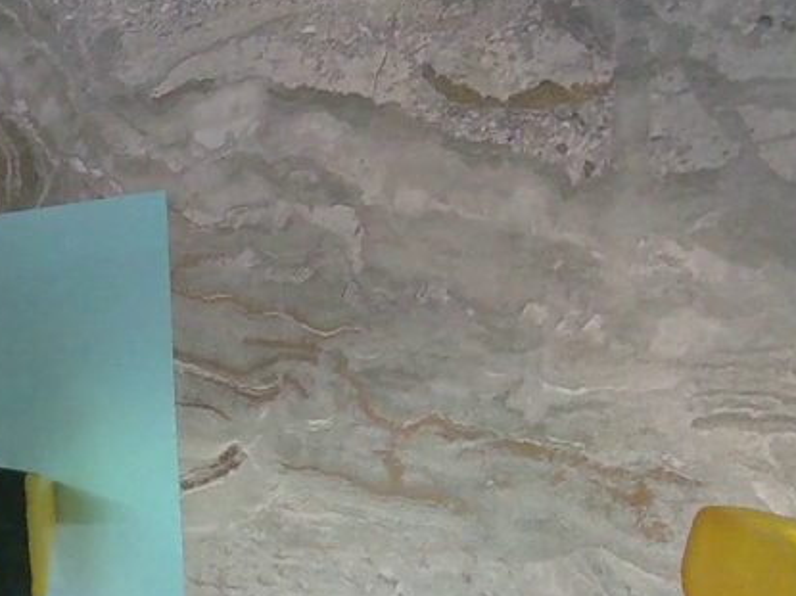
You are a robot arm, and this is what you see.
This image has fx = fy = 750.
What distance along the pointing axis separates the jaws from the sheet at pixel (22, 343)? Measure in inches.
5.3 in.
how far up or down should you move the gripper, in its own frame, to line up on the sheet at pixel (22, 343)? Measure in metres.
Down 0.051 m.
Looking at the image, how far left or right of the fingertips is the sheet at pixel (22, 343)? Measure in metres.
Left 0.092 m.
